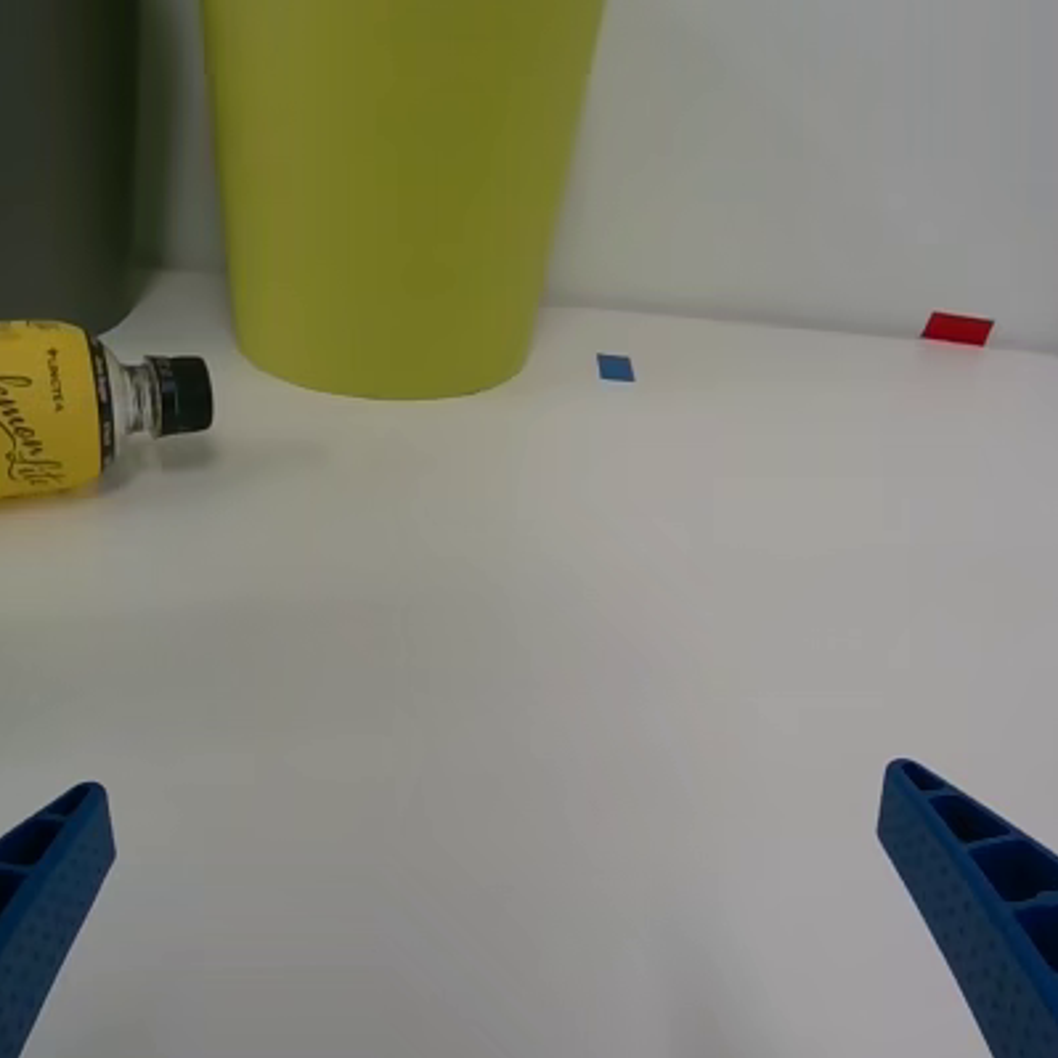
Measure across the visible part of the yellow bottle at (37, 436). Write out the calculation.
Actual size ≈ 6.3 cm
Edge pixels: (32, 323), (40, 498)
Size in pixels = √((40 - 32)² + (498 - 323)²) = 175 px
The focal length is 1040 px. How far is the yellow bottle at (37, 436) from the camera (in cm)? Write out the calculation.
Depth = focal length · actual size / size in pixels = 1040 · 6.3 / 175 = 37.4 cm
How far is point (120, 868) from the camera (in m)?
0.248
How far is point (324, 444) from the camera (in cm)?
45.8
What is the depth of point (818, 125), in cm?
61.4
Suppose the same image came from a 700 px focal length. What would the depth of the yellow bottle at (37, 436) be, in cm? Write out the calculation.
Depth = focal length · actual size / size in pixels = 700 · 6.3 / 175 = 25.2 cm
